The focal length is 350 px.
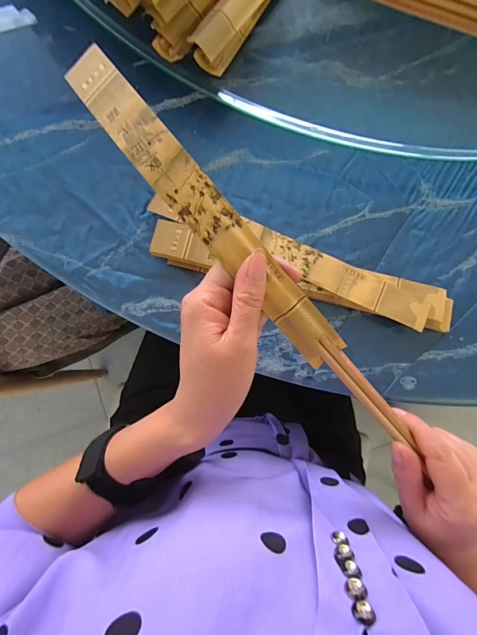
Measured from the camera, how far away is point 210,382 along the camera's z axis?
0.700 feet

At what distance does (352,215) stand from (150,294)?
206mm

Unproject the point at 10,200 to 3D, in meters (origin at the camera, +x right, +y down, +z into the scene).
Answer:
(-0.205, -0.105, 0.312)

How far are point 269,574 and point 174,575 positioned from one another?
0.052 meters

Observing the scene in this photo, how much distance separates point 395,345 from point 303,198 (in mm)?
163

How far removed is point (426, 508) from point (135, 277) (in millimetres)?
295

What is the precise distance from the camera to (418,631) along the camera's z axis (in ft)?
0.568

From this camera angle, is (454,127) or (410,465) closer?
(410,465)

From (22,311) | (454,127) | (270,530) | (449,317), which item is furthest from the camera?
(22,311)

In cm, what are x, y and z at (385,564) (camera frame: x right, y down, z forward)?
(9.0, 15.2, 21.4)

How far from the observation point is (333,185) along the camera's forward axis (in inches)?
13.38

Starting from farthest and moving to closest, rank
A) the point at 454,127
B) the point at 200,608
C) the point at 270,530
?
the point at 454,127 > the point at 270,530 > the point at 200,608

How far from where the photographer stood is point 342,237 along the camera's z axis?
0.334 m

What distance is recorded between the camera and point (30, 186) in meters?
0.317

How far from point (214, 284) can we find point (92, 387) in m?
0.911

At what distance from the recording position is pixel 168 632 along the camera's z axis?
15.9cm

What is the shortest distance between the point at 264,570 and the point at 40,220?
12.65 inches

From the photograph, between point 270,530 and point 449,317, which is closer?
point 270,530

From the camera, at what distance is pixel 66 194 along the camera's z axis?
318 millimetres

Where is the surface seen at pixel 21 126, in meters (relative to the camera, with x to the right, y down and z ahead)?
(-0.203, -0.179, 0.326)

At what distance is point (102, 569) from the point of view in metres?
0.210

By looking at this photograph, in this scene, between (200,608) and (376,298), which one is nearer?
(200,608)

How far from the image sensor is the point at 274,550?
0.682 feet
